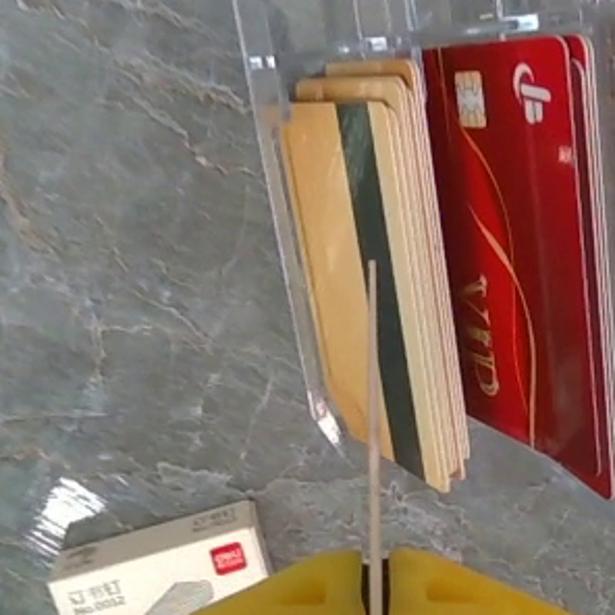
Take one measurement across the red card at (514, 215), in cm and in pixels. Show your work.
Physical size ≈ 8.3 cm
Opposite edges: (500, 42), (534, 448)
Size in the image = sqrt((534 - 500)^2 + (448 - 42)^2) = 407 px
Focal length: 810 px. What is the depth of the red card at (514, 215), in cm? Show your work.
Depth = focal length * physical size / size in the image = 810 * 8.3 / 407 = 16.5 cm
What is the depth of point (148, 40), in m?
0.193
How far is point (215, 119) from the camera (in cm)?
20.1
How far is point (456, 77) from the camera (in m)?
0.162
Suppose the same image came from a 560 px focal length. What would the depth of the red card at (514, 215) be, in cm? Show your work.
Depth = focal length * physical size / size in the image = 560 * 8.3 / 407 = 11.4 cm
